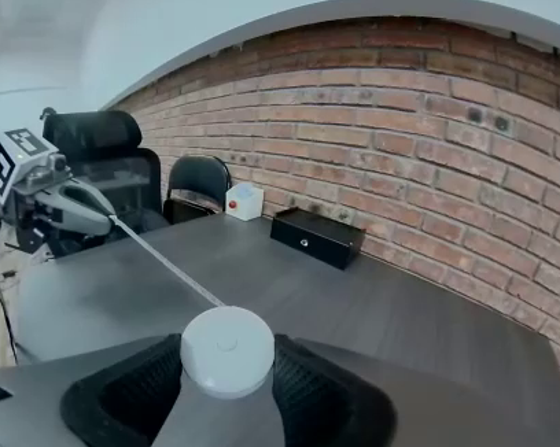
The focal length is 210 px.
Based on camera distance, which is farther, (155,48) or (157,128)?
(157,128)

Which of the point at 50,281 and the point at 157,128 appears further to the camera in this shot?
the point at 157,128

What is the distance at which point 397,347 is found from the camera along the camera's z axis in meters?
0.330

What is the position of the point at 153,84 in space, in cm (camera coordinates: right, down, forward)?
(-81.1, -97.6, 108.3)

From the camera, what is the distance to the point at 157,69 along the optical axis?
833mm

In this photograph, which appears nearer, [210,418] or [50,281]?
[210,418]

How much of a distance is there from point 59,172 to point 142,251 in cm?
33.7

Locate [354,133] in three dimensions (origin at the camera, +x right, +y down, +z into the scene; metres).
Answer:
(0.226, -0.261, 0.592)

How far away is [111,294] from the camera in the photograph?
311mm

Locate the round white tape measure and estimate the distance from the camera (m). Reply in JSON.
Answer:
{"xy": [227, 350], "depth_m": 0.092}

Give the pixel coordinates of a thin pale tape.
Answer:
(169,266)

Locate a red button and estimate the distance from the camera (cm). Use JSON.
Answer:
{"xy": [232, 203], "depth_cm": 76.6}

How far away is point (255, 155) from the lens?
79.9 cm

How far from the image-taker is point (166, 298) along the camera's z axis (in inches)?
13.52

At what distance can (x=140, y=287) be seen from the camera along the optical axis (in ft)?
1.150

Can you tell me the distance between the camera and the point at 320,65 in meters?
0.580

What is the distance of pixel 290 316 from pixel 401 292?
1.004 ft

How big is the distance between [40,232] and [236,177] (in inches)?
29.90

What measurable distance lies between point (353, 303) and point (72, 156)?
0.923m

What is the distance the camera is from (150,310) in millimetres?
306

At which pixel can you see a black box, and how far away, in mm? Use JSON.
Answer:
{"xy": [316, 236], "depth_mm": 569}
